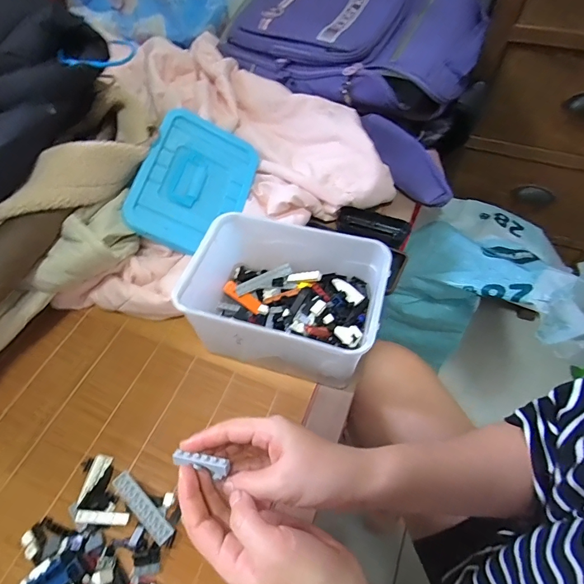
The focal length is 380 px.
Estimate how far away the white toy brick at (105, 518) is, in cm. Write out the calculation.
Edges: (74, 516), (128, 520)
Real size ≈ 5.4 cm
Apparent size = √((128 − 74)² + (520 − 516)²) = 54 px
Depth = focal length × real size / apparent size = 380 × 5.4 / 54 = 38.0 cm
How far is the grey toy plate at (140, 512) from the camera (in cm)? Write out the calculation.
Edges: (116, 476), (168, 541)
Real size ≈ 8.4 cm
Apparent size = √((168 − 116)² + (541 − 476)²) = 83 px
Depth = focal length × real size / apparent size = 380 × 8.4 / 83 = 38.5 cm
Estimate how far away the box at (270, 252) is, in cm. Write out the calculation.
Edges: (177, 281), (378, 330)
Real size ≈ 25.1 cm
Apparent size = √((378 − 177)² + (330 − 281)²) = 207 px
Depth = focal length × real size / apparent size = 380 × 25.1 / 207 = 46.1 cm
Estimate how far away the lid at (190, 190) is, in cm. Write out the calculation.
Edges: (220, 128), (163, 245)
Real size ≈ 19.2 cm
Apparent size = √((220 − 163)² + (245 − 128)²) = 130 px
Depth = focal length × real size / apparent size = 380 × 19.2 / 130 = 56.1 cm
